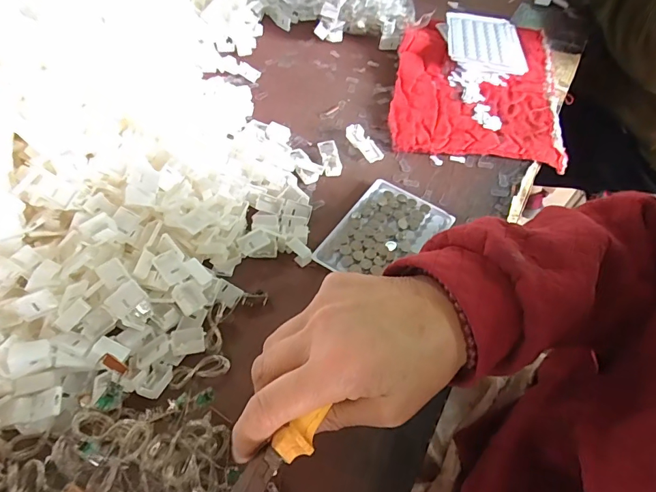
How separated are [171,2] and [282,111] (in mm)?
229

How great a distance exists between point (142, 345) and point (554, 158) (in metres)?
0.483

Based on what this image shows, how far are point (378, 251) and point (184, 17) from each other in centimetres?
43.6

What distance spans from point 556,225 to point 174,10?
0.561 meters

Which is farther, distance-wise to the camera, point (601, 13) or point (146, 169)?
point (601, 13)

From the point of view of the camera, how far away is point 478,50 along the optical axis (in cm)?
57.5

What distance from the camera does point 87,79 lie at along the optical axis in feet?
1.337

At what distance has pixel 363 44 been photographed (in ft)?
2.075

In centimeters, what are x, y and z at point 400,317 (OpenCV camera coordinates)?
(3.7, 3.7, 21.7)

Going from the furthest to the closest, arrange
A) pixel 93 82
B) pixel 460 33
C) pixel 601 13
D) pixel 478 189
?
1. pixel 601 13
2. pixel 460 33
3. pixel 478 189
4. pixel 93 82

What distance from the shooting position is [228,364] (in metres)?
0.349

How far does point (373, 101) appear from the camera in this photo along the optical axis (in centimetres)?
55.8

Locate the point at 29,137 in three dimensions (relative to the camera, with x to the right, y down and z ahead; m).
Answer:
(-0.224, -0.081, 0.321)

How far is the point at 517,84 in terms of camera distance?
0.576m

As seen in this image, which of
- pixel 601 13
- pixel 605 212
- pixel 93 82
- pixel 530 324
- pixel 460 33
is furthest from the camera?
pixel 601 13

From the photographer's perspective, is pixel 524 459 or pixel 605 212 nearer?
pixel 605 212

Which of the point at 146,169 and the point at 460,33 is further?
the point at 460,33

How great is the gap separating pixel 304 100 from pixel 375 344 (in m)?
0.425

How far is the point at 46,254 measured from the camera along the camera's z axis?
1.104 ft

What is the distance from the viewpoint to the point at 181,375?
343mm

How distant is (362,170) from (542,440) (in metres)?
0.316

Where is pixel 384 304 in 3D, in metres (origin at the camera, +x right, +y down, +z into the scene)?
(0.029, 0.031, 0.223)

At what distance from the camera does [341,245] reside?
0.414m
